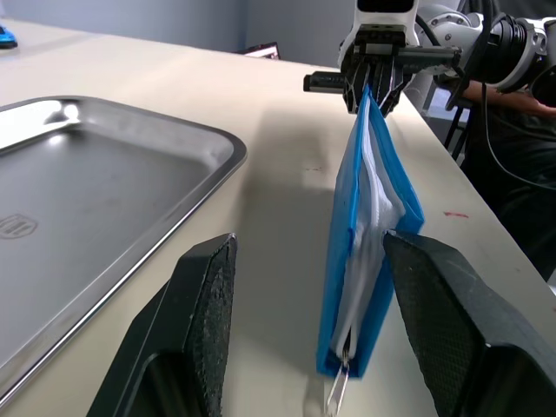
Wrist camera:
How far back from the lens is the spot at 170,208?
24.0 cm from the camera.
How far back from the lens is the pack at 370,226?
10.9 cm from the camera.
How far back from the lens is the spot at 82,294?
15.2 cm from the camera.
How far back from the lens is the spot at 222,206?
24.9 cm from the camera.
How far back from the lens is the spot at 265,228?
23.2 cm from the camera.
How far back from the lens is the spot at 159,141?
31.5 cm from the camera.
